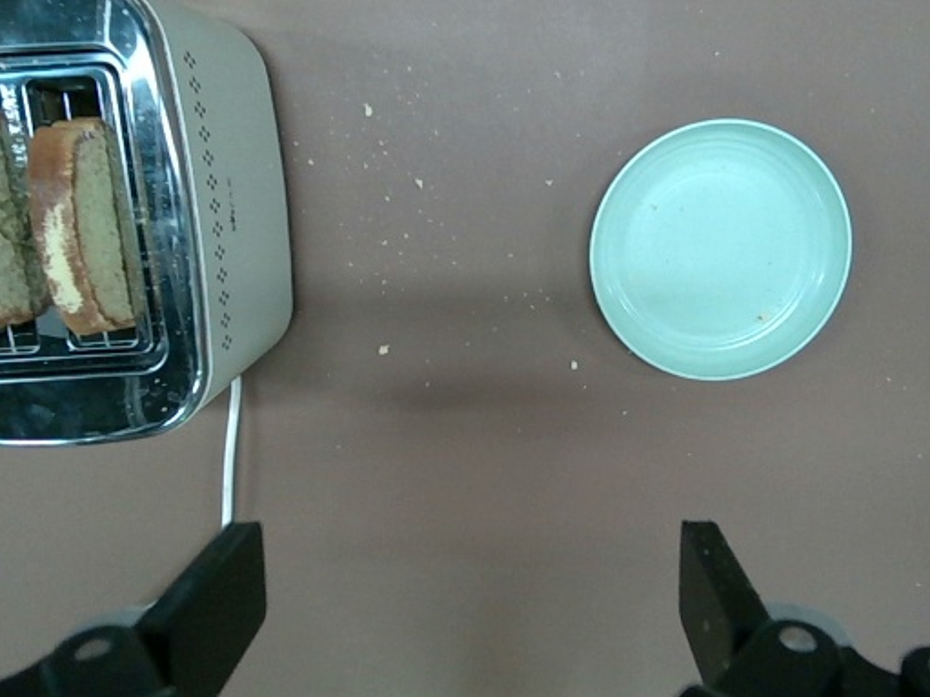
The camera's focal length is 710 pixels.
Relative to the slice located at <70, 153>, is the camera's pointing error a rightward one?
yes
If a marble started at the toaster located at <46, 42> and rolled straight toward the left edge of the photo, would it cross the photo's centre line?
no
If an object sitting exactly at the photo's centre swapped places with the plate located at <721, 239>, which way would that object move, right or left?
right
